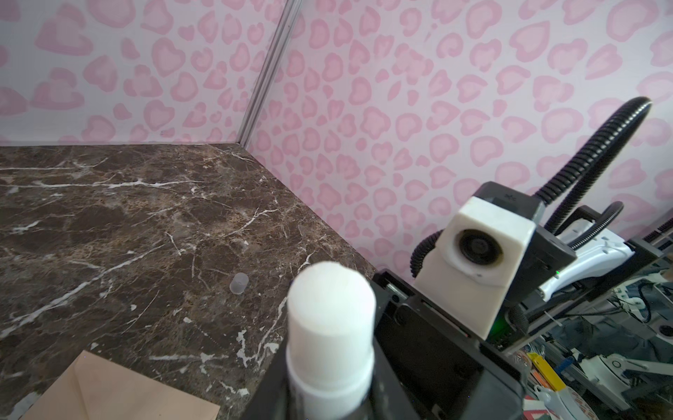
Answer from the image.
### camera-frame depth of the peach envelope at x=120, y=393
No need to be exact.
250 millimetres

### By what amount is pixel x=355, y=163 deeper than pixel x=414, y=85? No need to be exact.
110 millimetres

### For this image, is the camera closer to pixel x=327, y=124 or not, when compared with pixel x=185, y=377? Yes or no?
no

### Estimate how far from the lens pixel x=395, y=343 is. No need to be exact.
152 millimetres

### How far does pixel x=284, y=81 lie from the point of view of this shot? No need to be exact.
770 millimetres

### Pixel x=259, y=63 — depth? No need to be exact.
734 millimetres

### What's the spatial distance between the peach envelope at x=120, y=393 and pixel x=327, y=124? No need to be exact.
696 millimetres

